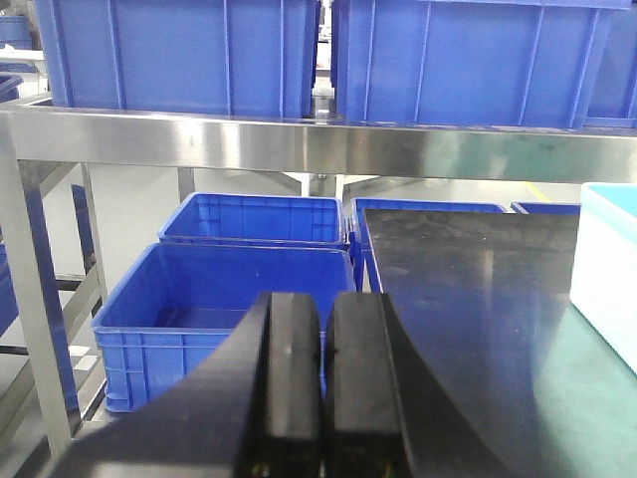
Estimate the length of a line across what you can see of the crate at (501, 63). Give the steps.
True span: about 32.6 cm
Opposite edges: (338, 63), (599, 63)
Span in the image = 599 - 338 = 261 px
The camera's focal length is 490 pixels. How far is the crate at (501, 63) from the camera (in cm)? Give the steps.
Depth = focal length * true span / span in the image = 490 * 32.6 / 261 = 61.2 cm
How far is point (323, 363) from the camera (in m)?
0.097
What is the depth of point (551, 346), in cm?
37.0
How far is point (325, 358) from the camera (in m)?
0.098
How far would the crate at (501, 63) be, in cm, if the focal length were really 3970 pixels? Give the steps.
Depth = focal length * true span / span in the image = 3970 * 32.6 / 261 = 495.9 cm
